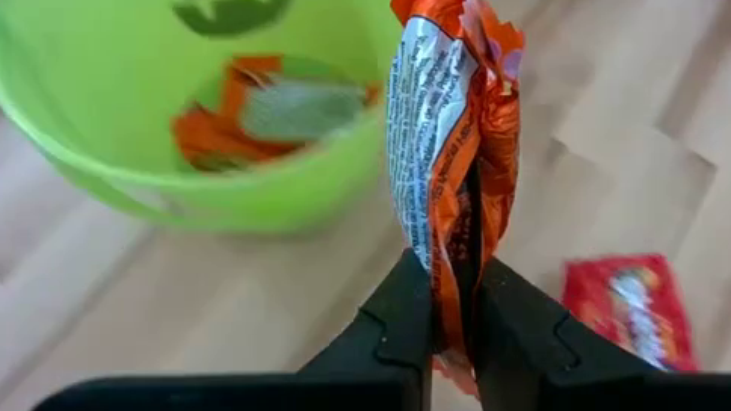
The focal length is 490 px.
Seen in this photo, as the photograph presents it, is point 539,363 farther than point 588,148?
No

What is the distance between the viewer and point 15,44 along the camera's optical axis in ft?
0.546

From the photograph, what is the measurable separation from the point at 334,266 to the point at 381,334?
181mm

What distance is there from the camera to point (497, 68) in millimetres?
81

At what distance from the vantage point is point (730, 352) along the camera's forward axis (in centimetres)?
23.2

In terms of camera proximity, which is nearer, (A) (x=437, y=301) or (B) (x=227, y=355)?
(A) (x=437, y=301)

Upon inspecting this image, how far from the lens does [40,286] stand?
247 millimetres

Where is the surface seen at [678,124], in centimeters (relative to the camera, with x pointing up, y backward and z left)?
(4.8, -27.5, -18.7)

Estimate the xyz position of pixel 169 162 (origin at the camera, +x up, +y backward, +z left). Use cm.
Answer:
(2.1, -24.4, 9.4)

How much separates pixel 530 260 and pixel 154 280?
188mm

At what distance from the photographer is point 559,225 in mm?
255

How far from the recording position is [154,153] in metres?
0.234

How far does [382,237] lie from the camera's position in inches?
9.97

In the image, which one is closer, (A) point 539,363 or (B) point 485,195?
(A) point 539,363

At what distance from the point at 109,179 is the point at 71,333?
0.135m

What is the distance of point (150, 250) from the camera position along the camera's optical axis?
25.2cm

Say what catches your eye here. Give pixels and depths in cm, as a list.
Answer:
- crumpled orange candy packet (450, 108): 8.0 cm

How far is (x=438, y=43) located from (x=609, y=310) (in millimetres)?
202
